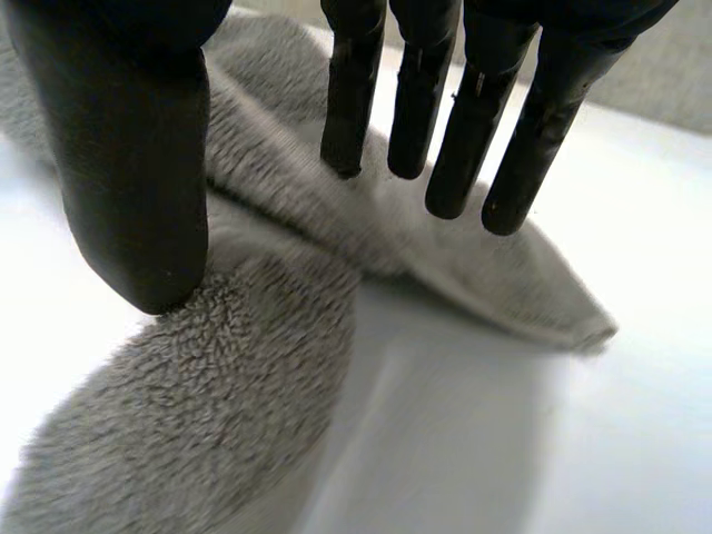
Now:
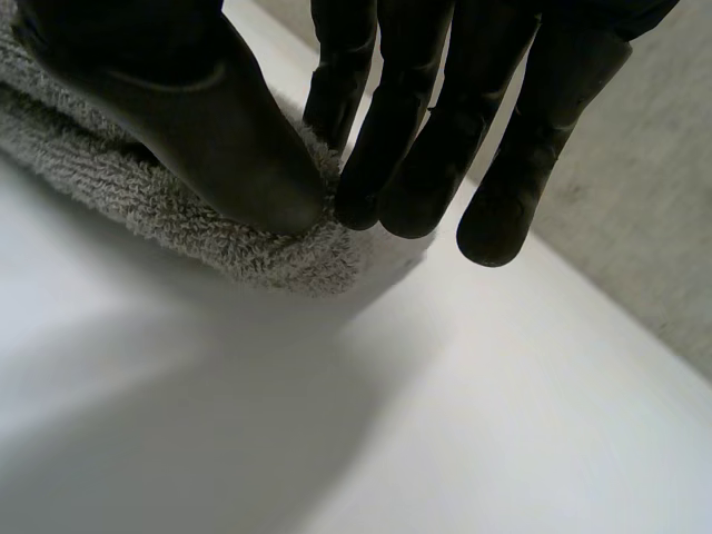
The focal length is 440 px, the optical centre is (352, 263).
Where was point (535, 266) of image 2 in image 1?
[602, 131]
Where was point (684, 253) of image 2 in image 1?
out of view
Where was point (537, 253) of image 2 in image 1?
[602, 118]
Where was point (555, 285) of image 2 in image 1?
[629, 140]
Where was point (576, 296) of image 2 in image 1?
[656, 142]
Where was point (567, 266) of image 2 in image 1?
[640, 119]
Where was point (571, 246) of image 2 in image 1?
[637, 98]
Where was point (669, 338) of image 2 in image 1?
out of view
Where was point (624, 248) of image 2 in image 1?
[696, 75]
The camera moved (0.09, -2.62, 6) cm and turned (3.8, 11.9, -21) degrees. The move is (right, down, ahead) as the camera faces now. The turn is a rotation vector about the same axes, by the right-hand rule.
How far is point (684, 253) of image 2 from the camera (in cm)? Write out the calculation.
In image 1: out of view, so can't triangulate
Depth ≈ 50.2 cm
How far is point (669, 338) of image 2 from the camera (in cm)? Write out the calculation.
In image 1: out of view, so can't triangulate
Depth ≈ 52.5 cm
